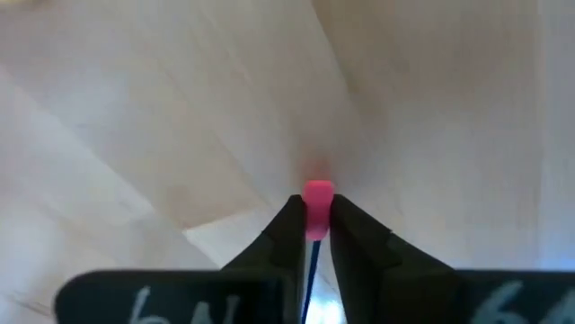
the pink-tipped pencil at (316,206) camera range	10.0 centimetres
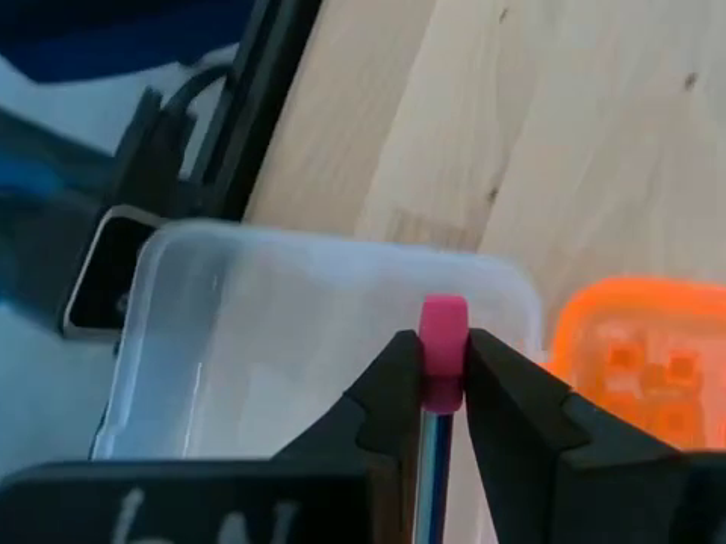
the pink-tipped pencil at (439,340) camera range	9.4 centimetres
